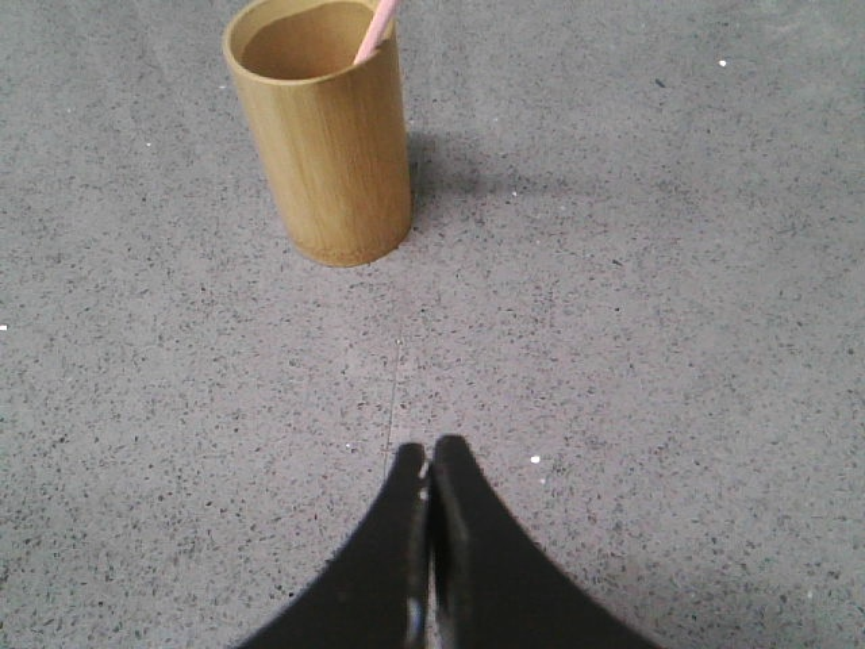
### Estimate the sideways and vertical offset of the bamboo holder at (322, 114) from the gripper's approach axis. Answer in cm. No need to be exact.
left 5 cm, up 5 cm

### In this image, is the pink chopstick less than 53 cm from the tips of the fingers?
yes

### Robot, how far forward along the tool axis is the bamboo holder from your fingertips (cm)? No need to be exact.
22 cm

